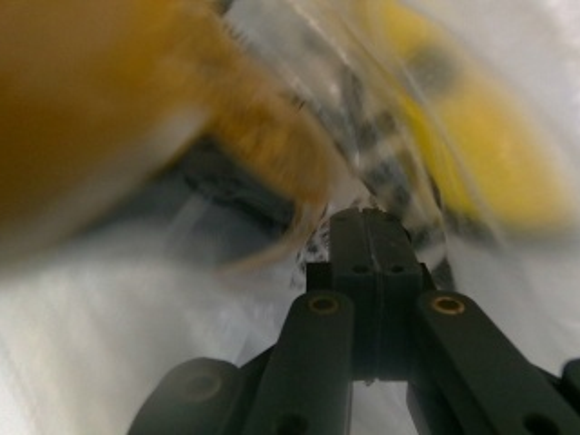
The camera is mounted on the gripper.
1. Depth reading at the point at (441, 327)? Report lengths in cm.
I'd say 6.6 centimeters.
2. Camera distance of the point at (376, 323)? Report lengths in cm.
Roughly 8.3 centimeters.
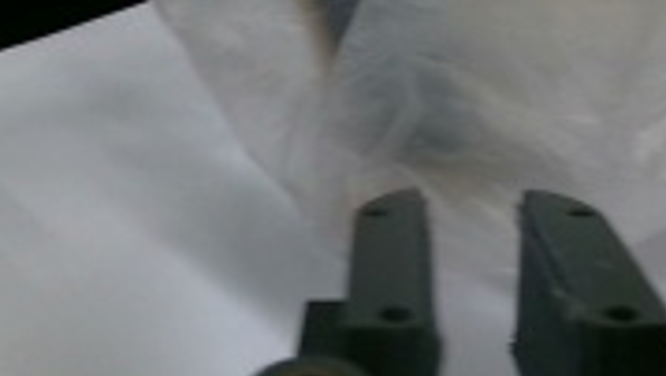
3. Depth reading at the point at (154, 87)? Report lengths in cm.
I'd say 50.3 centimeters.
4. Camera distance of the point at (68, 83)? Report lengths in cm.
Roughly 53.1 centimeters.
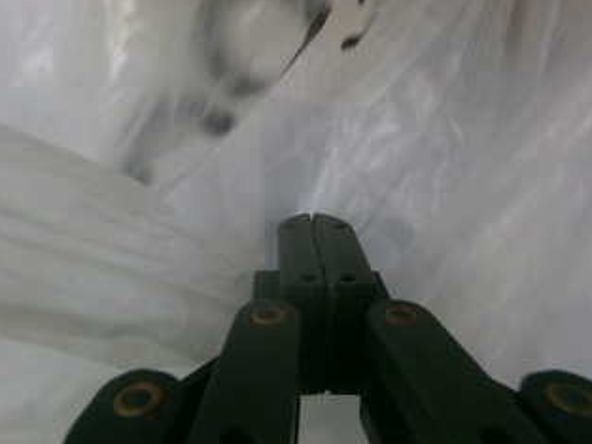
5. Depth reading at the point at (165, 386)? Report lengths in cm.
I'd say 6.1 centimeters.
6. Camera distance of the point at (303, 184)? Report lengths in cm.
Roughly 14.8 centimeters.
